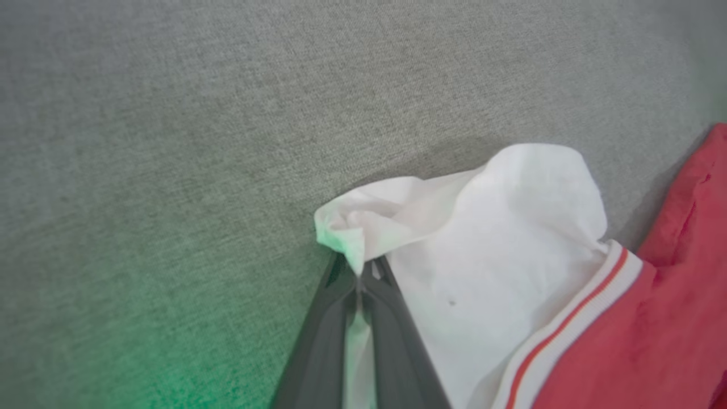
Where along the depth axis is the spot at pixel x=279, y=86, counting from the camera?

4.3 inches from the camera.

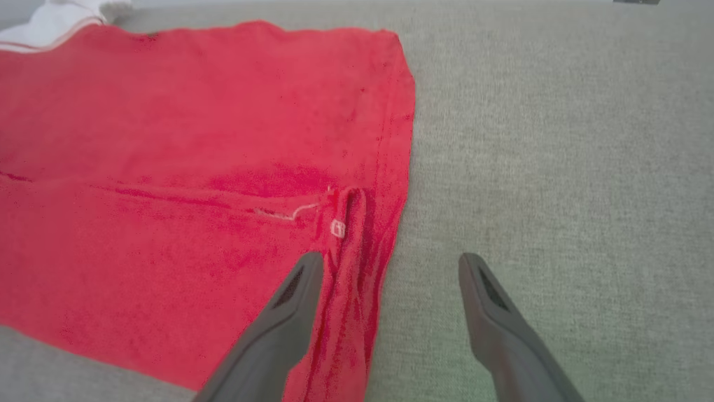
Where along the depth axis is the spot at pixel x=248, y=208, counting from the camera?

7.1 inches from the camera.

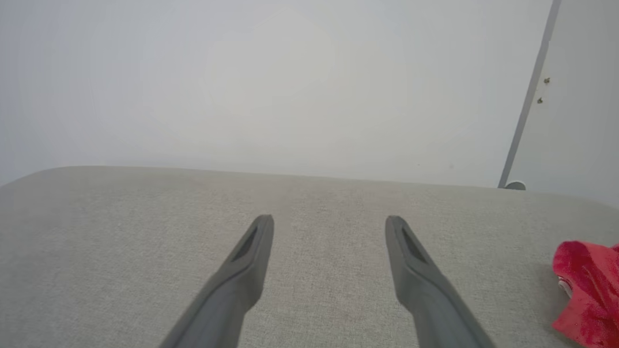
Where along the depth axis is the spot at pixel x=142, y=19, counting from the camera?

21.8 inches from the camera.

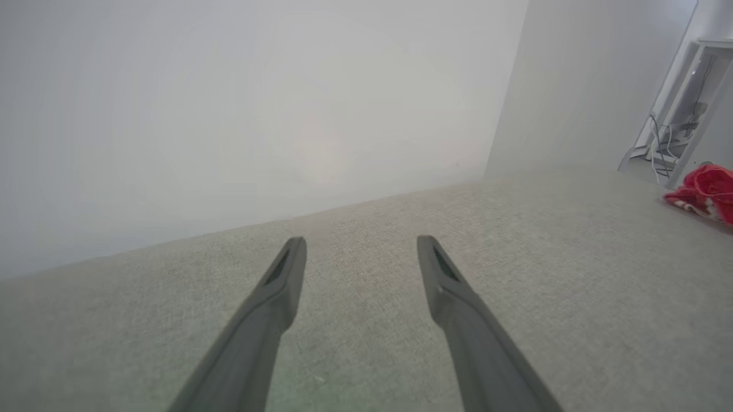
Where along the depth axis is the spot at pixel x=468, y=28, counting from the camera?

18.7 inches from the camera.

